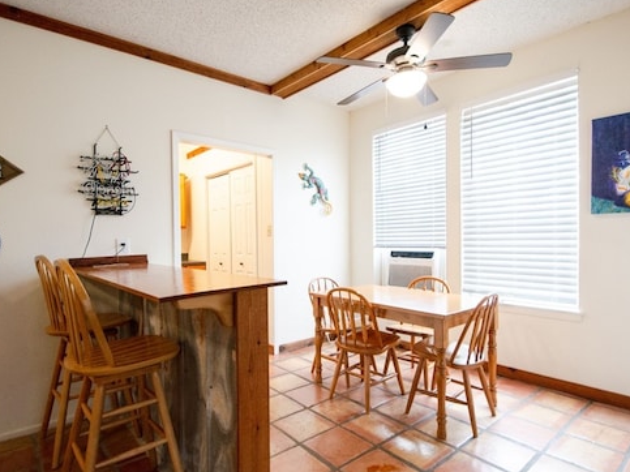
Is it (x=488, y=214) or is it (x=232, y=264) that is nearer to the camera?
(x=488, y=214)

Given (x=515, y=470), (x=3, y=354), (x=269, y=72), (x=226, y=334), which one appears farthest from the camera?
(x=269, y=72)

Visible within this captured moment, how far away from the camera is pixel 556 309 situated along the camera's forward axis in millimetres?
2801

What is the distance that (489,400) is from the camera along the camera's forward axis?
2.40 meters

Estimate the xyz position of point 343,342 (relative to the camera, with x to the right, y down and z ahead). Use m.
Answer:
(0.21, 0.78, 2.63)

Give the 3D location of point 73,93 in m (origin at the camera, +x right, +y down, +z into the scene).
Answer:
(-1.71, -1.01, 2.59)

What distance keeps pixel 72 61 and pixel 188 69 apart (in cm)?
87

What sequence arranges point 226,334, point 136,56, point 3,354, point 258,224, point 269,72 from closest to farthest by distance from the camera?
point 226,334
point 3,354
point 136,56
point 269,72
point 258,224

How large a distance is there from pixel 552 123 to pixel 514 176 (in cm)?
48

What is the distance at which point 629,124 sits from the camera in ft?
8.02

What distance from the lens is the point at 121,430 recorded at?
2.33 meters

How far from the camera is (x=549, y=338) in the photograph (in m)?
2.84

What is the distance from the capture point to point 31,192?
243 centimetres

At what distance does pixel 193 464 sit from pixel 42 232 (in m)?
1.84

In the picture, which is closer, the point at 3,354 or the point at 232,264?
the point at 3,354

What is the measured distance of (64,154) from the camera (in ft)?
8.35

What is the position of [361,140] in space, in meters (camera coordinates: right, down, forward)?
(0.58, -1.18, 4.43)

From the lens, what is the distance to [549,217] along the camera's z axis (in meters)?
2.86

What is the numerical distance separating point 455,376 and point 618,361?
3.77 ft

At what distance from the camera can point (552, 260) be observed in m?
2.85

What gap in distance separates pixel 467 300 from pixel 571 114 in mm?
1665

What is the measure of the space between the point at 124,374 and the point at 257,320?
1.99ft

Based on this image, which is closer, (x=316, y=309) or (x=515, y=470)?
(x=515, y=470)
